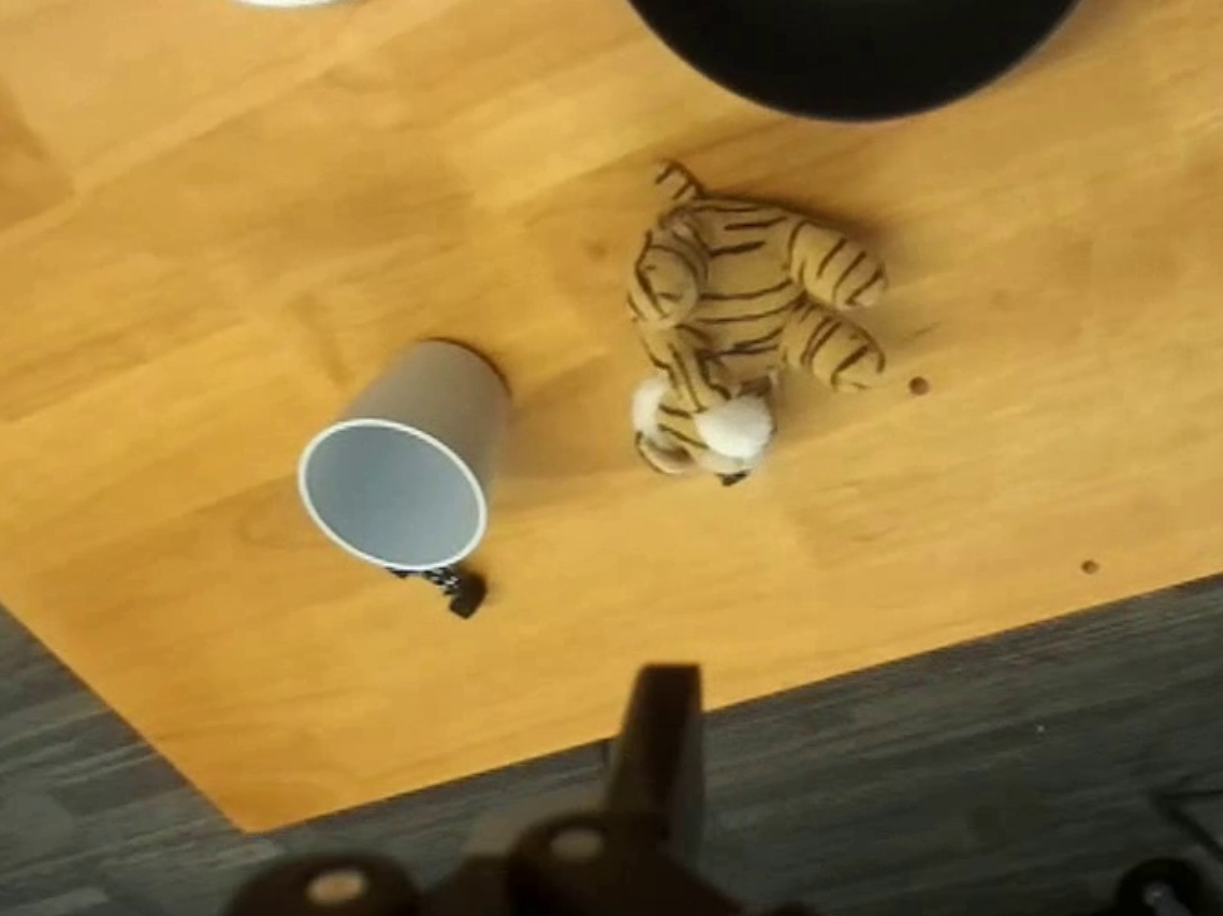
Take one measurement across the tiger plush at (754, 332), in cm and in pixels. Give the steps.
Real size ≈ 11.2 cm
Edges: (718, 475), (785, 210)
Size in the image = √((785 - 718)² + (475 - 210)²) = 273 px
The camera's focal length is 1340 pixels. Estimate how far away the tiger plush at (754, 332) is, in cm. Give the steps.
Distance from the camera = focal length · real size / size in the image = 1340 · 11.2 / 273 = 55.0 cm
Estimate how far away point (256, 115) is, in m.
0.542
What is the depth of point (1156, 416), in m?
0.593
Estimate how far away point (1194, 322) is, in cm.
56.2
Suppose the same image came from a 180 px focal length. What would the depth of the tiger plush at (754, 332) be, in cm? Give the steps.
Distance from the camera = focal length · real size / size in the image = 180 · 11.2 / 273 = 7.4 cm
